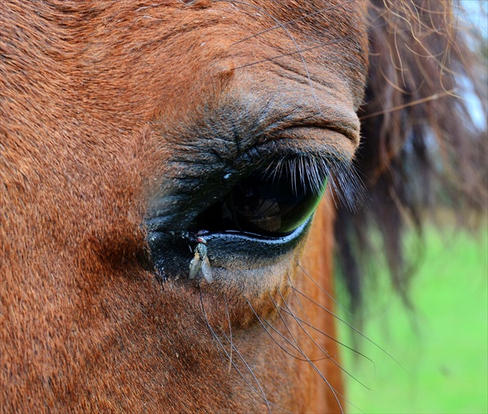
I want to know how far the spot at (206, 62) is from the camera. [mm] 188 mm.
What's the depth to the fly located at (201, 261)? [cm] 19.2 cm.
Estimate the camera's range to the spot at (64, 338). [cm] 17.9 cm.
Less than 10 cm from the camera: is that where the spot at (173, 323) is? Nope.
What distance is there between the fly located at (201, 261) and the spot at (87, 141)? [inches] 1.5 in.
